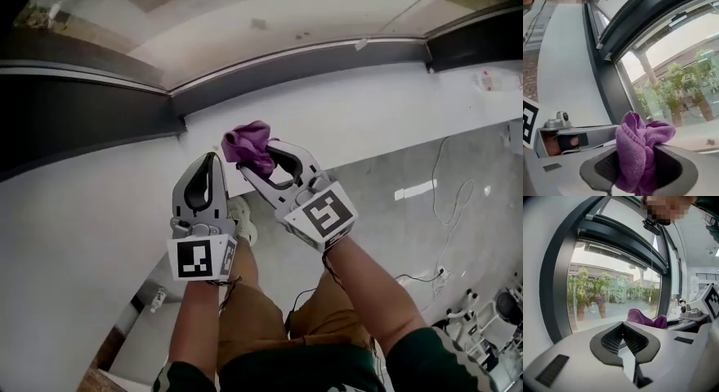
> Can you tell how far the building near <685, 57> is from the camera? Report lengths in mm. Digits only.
185
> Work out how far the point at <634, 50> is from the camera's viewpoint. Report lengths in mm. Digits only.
322
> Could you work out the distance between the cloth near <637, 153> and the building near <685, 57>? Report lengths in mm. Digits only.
298
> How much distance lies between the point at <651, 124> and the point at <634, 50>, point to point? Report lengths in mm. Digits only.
341
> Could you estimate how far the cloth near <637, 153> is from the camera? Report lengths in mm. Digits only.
66
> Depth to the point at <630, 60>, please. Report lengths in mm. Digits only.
352
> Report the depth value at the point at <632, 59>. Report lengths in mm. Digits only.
341
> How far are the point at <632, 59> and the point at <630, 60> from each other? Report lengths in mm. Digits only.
14
